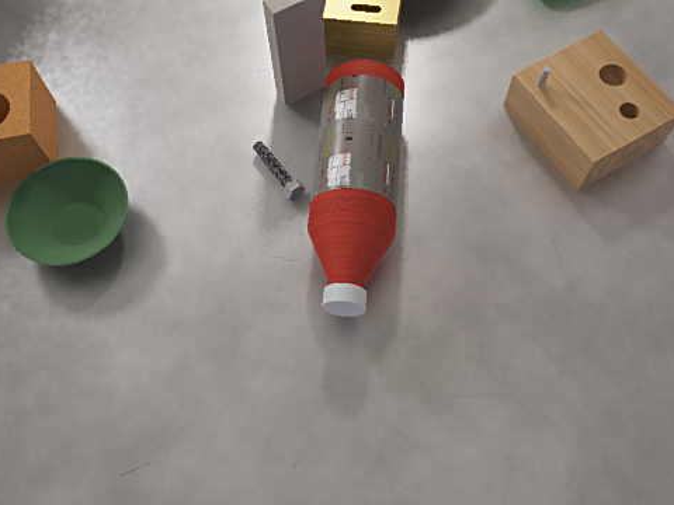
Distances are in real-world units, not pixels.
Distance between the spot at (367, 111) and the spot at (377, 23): 11.0 centimetres
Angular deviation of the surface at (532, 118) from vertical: 0°
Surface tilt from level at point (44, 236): 32°
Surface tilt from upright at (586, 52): 90°
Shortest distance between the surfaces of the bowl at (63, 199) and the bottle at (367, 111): 14.0 centimetres
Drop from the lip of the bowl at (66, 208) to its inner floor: 2.3 centimetres
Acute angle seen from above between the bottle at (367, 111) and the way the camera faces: 8°
